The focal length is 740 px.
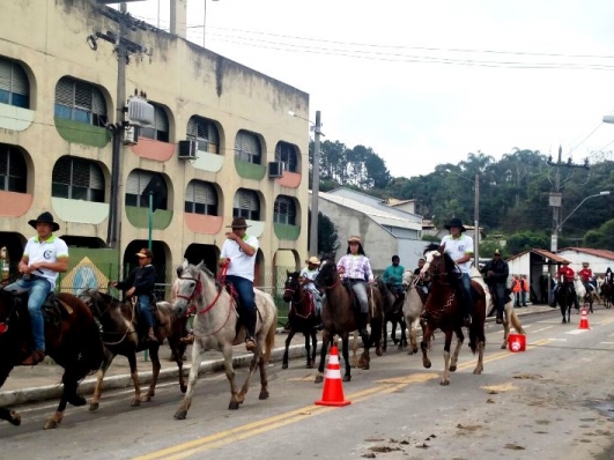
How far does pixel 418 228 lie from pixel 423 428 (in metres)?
55.0

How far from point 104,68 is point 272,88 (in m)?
12.0

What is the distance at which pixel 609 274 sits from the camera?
163ft

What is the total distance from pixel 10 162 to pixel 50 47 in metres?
4.39

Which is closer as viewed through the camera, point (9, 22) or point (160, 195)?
point (9, 22)

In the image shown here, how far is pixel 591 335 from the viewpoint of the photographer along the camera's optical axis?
23245 millimetres

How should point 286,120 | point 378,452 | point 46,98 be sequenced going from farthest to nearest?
point 286,120, point 46,98, point 378,452

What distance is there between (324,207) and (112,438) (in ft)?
162

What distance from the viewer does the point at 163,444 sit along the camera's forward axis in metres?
7.94

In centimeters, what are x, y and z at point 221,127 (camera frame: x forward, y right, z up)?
(3663, -422, 505)

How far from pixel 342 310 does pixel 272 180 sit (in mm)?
27994

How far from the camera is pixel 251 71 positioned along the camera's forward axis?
38.0 metres

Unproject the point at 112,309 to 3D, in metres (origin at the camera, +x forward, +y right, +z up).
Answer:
(11.59, -3.03, -1.23)

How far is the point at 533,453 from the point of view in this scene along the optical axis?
7698 millimetres

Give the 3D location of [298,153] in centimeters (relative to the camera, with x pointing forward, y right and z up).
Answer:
(4359, -48, 451)

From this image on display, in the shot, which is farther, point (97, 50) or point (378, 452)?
point (97, 50)

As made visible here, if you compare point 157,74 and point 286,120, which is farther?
point 286,120

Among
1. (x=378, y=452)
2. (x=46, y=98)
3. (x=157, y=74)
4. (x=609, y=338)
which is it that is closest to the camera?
(x=378, y=452)

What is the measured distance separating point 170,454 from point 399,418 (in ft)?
10.6

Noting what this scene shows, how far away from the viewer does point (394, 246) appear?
181 feet

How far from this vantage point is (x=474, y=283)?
14.2 metres

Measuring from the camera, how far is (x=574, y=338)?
73.0ft

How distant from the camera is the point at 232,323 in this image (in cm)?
1049
